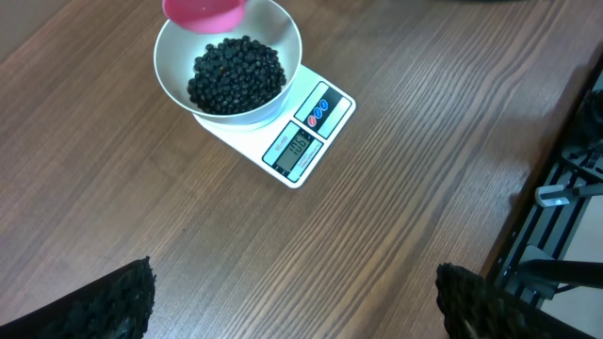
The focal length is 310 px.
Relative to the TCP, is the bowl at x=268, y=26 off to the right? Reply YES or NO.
NO
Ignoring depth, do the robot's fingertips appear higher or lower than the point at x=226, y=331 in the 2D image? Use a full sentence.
In the 2D image, the robot's fingertips appear higher than the point at x=226, y=331.
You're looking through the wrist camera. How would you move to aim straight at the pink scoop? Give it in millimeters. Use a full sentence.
Relative to where the gripper currently aims, the pink scoop lies 92 millimeters to the left and 76 millimeters up.
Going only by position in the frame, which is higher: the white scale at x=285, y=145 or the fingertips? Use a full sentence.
In the frame, the white scale at x=285, y=145 appears higher than the fingertips.
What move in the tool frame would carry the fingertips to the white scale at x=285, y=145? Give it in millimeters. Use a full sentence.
Measured from the fingertips in the gripper's own frame, the white scale at x=285, y=145 lies 22 millimeters to the left, 75 millimeters down and 305 millimeters forward.
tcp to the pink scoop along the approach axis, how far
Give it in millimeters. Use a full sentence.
Along the tool axis, the pink scoop sits beyond the tool tip by 263 millimeters.
